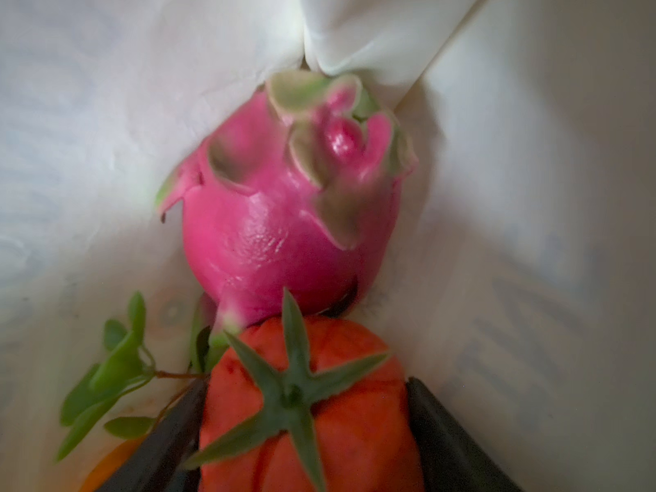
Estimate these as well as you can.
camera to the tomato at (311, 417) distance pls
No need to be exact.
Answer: Roughly 6 centimetres from the viewpoint.
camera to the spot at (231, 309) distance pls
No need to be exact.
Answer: Roughly 8 centimetres from the viewpoint.
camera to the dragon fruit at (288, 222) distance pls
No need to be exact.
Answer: Roughly 8 centimetres from the viewpoint.
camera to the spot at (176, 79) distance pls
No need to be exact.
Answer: Roughly 8 centimetres from the viewpoint.
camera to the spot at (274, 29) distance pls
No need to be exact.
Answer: Roughly 8 centimetres from the viewpoint.
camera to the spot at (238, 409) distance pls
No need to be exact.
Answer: Roughly 7 centimetres from the viewpoint.
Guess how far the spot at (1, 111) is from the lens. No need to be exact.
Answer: I'd estimate 6 centimetres.
